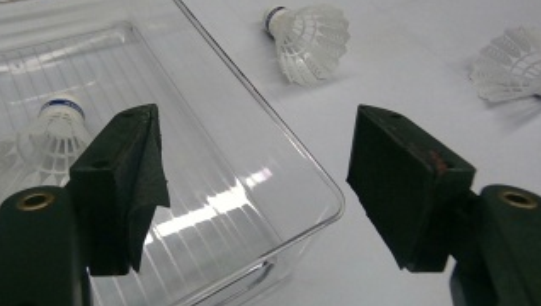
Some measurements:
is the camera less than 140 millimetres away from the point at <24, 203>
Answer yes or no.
Yes.
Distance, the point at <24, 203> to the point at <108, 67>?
230 millimetres.
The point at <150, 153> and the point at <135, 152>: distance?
11 millimetres.
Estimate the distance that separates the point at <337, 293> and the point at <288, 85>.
164 millimetres.
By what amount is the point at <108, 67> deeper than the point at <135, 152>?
186 millimetres.
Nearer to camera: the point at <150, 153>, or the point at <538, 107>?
The point at <150, 153>.
